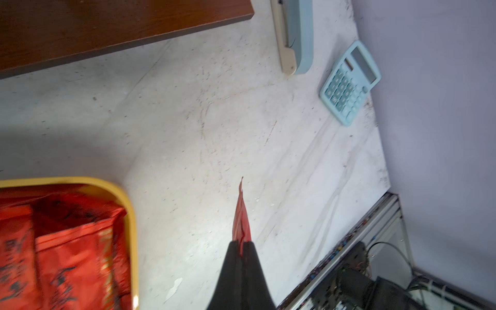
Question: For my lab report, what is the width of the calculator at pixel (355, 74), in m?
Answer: around 0.16 meters

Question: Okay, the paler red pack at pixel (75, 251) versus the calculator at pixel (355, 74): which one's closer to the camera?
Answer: the paler red pack

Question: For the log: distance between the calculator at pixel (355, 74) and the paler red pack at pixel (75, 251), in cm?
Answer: around 55 centimeters

